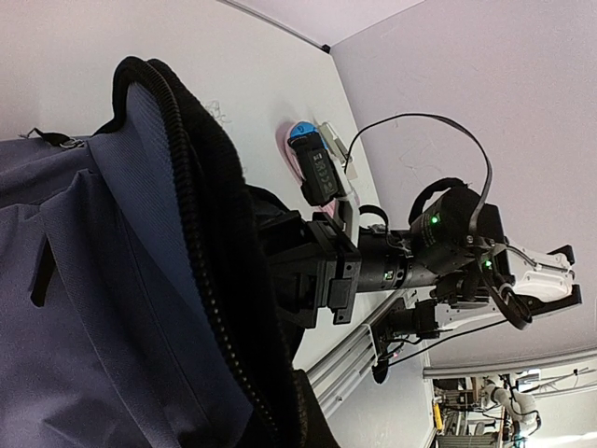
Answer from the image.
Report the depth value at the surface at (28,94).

24.0cm

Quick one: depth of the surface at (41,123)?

25.0cm

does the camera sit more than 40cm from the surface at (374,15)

yes

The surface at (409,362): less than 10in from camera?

no

